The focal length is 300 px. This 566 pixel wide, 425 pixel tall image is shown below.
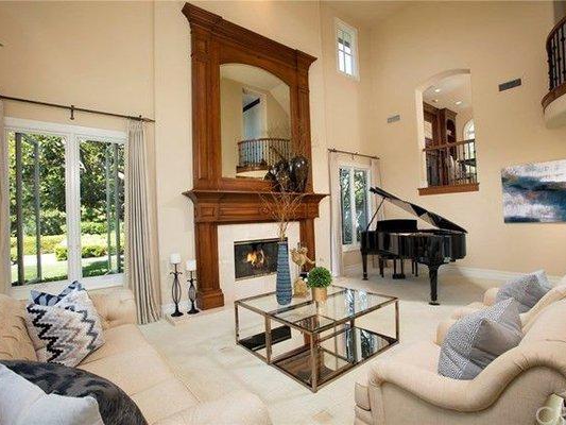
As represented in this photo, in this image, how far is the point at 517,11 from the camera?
494 cm

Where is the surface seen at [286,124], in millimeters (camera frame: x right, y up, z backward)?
(68, 1601, -5546)

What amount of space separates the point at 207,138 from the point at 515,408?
427cm

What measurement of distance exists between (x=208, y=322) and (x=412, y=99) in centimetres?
595

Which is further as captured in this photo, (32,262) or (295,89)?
(295,89)

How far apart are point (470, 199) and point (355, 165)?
2.38m

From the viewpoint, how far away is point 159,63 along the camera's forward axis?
4.18 meters

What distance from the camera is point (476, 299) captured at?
4.20 m

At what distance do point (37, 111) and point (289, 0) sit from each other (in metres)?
4.55

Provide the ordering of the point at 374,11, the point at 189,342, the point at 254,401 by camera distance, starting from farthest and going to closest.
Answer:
the point at 374,11
the point at 189,342
the point at 254,401

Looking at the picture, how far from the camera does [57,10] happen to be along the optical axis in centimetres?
360

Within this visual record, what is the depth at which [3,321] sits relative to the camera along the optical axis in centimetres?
157

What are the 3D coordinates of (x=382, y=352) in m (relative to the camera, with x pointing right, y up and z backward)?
(0.89, -1.25, -2.66)

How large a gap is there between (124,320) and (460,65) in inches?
269

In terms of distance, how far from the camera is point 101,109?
3792 millimetres

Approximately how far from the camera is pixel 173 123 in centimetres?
426

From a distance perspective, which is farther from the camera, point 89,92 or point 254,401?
point 89,92

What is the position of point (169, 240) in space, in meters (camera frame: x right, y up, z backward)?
(-1.51, -0.38, -4.15)

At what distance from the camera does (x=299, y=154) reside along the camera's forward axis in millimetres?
5487

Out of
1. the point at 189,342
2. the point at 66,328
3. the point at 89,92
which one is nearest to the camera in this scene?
the point at 66,328

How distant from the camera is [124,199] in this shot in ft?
12.8

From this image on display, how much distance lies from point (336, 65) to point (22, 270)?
20.5 ft

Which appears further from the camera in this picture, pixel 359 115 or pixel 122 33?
pixel 359 115
